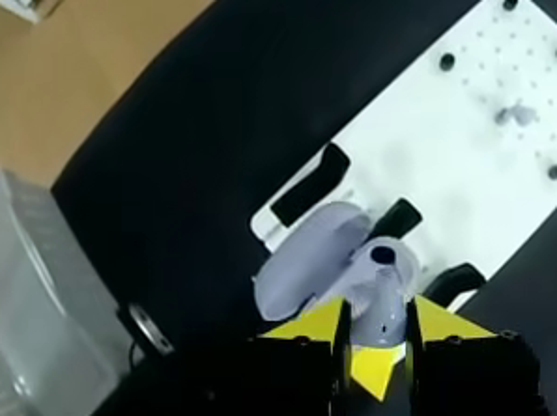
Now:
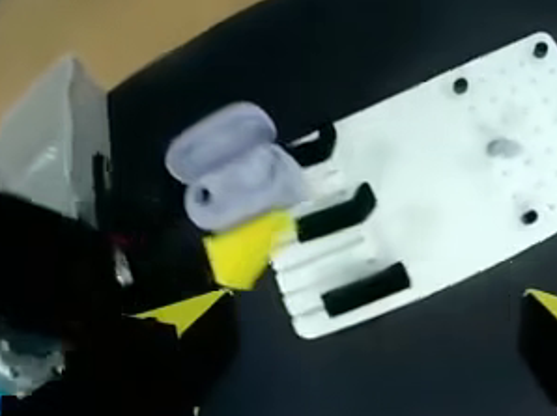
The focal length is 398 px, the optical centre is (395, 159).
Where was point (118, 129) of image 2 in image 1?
[81, 225]
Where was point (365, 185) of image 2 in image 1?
[402, 201]
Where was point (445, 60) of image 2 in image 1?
[420, 39]
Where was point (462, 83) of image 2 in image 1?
[448, 58]
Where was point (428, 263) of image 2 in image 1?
[477, 249]
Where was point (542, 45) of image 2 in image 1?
out of view
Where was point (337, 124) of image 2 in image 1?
[337, 142]
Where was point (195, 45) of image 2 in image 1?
[129, 102]
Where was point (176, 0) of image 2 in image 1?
[66, 49]
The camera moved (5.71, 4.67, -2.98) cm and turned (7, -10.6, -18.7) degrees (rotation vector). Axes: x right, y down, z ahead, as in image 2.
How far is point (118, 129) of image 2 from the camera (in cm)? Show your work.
Same point in image 1: (81, 225)
Lens distortion: too large to triangulate
Depth ≈ 38.3 cm
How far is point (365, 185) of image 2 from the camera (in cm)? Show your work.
Same point in image 1: (402, 201)
Lens distortion: small
With the camera's turn undone = (402, 201) rotated by (-7, 10.6, 18.7) degrees = (454, 264)
Disparity in x = 454 - 365 = 89 px
Pixels from centre = 454 - 395 = 59 px
Depth = (focal length × move right - pixels from centre × move ahead) / disparity = (398 × 5.71 - 59 × (-2.98)) / 89 = (2272.58 - (-175.82)) / 89 = 2448.4 / 89 = 27.5 cm
